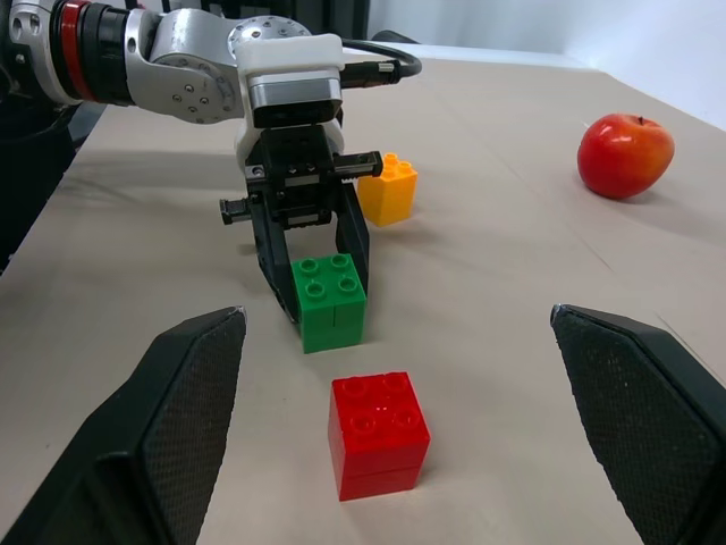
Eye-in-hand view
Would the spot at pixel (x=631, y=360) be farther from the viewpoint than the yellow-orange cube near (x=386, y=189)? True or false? false
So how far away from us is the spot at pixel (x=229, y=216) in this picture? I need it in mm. About 272 mm from the camera.
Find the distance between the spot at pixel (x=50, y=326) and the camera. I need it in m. 0.235 m.
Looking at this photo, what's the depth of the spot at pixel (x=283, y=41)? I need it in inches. Approximately 7.9 in.
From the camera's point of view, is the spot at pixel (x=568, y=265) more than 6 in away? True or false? true
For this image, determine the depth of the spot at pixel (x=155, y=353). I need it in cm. I'd say 7.3 cm.
